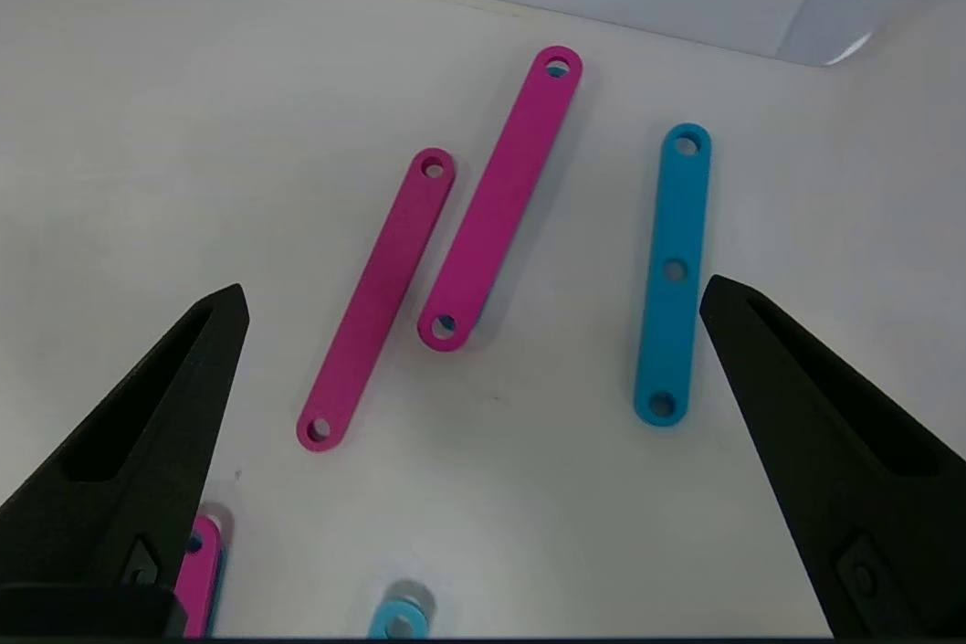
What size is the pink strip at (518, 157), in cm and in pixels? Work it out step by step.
Real span ≈ 13.1 cm
Endpoints: (435, 349), (566, 49)
Span in pixels = sqrt((566 - 435)^2 + (349 - 49)^2) = 327 px
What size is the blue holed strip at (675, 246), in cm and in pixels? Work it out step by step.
Real span ≈ 11.8 cm
Endpoints: (658, 426), (687, 123)
Span in pixels = sqrt((687 - 658)^2 + (426 - 123)^2) = 304 px
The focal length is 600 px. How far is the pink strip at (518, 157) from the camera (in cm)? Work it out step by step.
Depth = focal length * real span / span in pixels = 600 * 13.1 / 327 = 24.0 cm
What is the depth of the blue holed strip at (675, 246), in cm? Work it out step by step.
Depth = focal length * real span / span in pixels = 600 * 11.8 / 304 = 23.3 cm
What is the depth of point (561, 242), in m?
0.24
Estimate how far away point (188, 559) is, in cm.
21.8
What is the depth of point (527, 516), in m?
0.22
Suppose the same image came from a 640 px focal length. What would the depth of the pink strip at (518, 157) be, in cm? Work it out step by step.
Depth = focal length * real span / span in pixels = 640 * 13.1 / 327 = 25.6 cm
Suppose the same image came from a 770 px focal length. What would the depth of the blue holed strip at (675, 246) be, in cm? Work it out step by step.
Depth = focal length * real span / span in pixels = 770 * 11.8 / 304 = 29.9 cm
